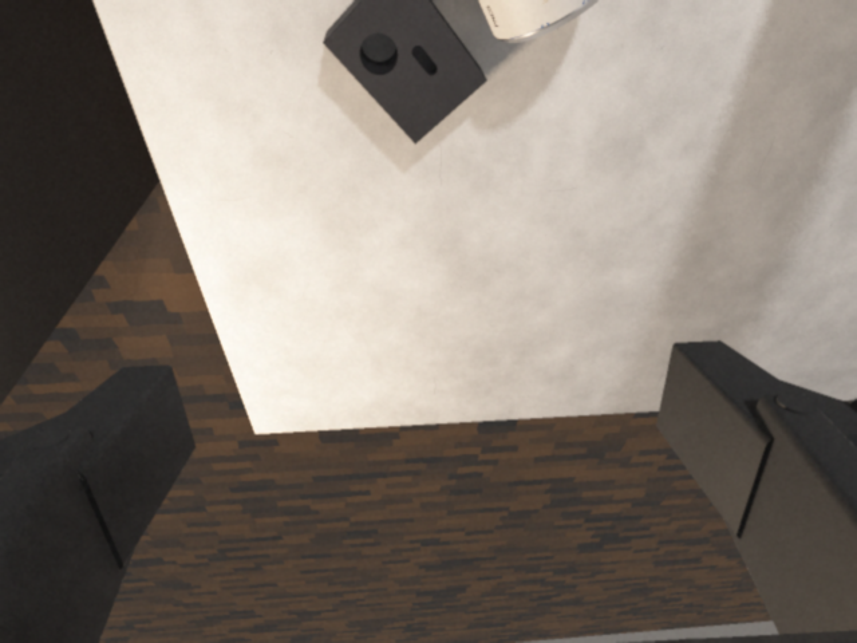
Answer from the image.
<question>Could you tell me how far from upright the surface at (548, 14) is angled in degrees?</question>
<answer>Approximately 72 degrees.</answer>
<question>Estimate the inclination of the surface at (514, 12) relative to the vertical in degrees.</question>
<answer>Approximately 47 degrees.</answer>
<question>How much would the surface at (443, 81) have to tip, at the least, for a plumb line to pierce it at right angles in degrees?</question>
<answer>Approximately 0 degrees.</answer>
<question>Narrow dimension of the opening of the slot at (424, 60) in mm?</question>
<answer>Approximately 7 millimetres.</answer>
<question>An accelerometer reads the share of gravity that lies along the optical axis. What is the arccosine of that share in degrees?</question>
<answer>Approximately 42 degrees.</answer>
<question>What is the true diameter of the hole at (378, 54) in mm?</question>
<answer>Approximately 23 millimetres.</answer>
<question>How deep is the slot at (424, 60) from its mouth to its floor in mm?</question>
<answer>Approximately 10 millimetres.</answer>
